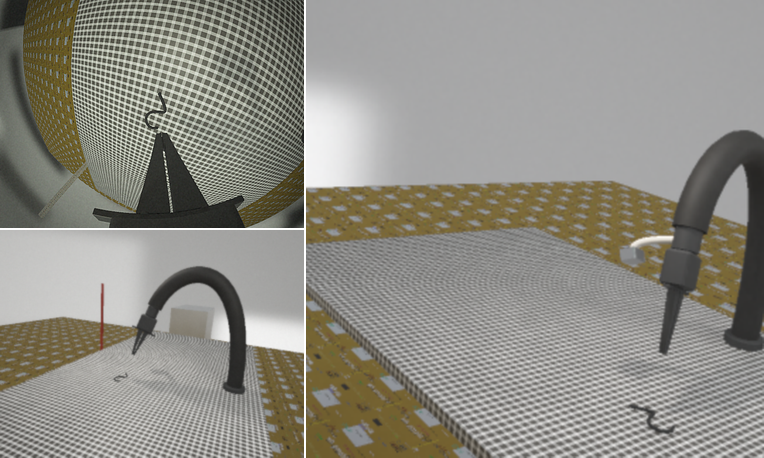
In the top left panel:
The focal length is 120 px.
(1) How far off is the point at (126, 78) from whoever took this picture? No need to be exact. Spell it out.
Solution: Twenty-six centimetres.
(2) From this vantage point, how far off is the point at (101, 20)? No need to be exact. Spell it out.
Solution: Twenty-one centimetres.
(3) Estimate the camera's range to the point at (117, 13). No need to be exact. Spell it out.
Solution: Nineteen centimetres.
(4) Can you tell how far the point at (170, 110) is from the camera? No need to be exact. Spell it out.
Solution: Twenty-six centimetres.
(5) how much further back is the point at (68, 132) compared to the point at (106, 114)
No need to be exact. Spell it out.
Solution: One hundred seventy centimetres.
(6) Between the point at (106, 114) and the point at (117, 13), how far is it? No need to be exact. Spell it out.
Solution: Twenty-seven centimetres.
